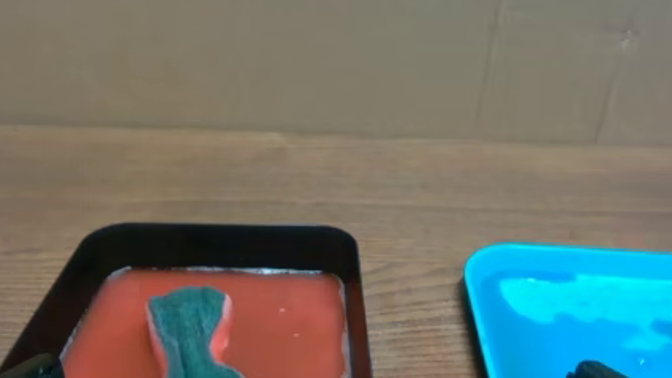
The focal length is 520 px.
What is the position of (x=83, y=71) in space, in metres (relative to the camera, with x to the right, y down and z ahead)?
(-0.297, -0.138, 0.595)

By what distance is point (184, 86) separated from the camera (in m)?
0.60

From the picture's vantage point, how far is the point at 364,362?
0.930 ft

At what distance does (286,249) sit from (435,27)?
0.33 metres

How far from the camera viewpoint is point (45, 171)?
51.4 cm

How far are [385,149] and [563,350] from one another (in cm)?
31.7

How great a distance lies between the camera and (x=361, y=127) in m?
0.62

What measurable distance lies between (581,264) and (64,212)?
432 millimetres

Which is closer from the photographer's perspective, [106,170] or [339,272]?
[339,272]

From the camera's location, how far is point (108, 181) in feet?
1.63

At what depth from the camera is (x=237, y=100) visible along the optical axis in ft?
2.00

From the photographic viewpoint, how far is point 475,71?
0.59 metres

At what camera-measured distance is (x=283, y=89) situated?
1.978ft

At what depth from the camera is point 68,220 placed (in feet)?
1.43

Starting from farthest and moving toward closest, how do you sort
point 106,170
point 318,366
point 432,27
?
1. point 432,27
2. point 106,170
3. point 318,366

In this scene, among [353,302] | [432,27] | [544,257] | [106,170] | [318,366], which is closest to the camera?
[318,366]

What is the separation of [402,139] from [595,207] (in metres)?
0.22

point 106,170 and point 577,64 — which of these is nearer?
point 106,170

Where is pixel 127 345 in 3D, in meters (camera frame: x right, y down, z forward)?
(-0.128, 0.096, 0.306)

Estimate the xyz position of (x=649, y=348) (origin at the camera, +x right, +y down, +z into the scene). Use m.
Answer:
(0.198, 0.101, 0.327)

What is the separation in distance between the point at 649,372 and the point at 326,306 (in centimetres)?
20.0

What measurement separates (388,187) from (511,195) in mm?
120
